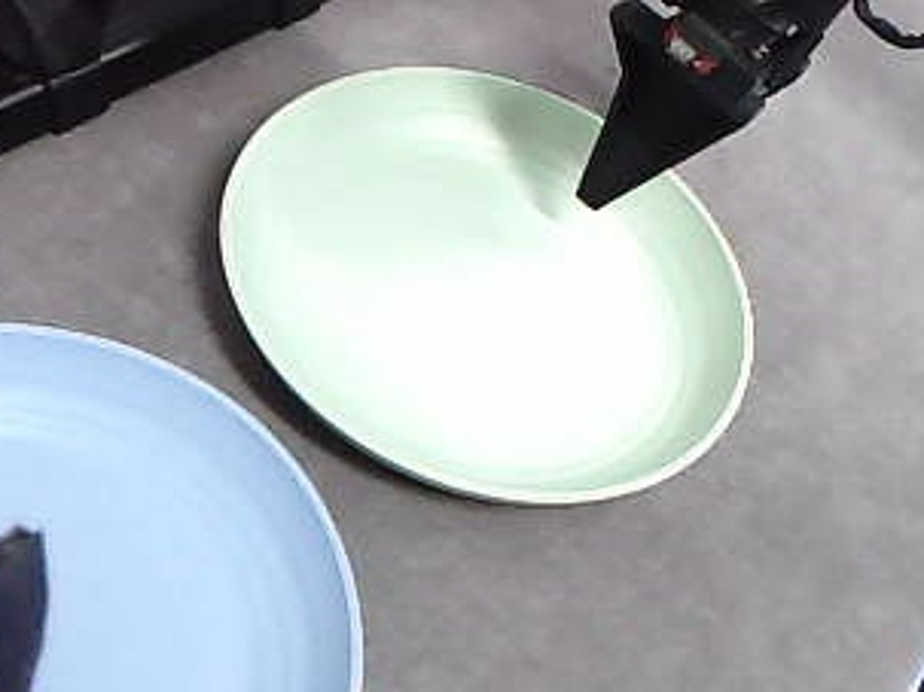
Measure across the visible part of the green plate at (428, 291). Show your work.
True size ≈ 20.2 cm
Edge pixels: (266, 119), (700, 456)
Size in the image = sqrt((700 - 266)^2 + (456 - 119)^2) = 549 px
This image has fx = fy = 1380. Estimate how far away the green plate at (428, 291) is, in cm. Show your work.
Depth = focal length * true size / size in the image = 1380 * 20.2 / 549 = 50.8 cm
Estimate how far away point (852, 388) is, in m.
0.550
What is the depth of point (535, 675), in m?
0.429
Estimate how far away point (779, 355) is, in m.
0.550
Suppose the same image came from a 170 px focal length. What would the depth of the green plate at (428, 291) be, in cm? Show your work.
Depth = focal length * true size / size in the image = 170 * 20.2 / 549 = 6.3 cm
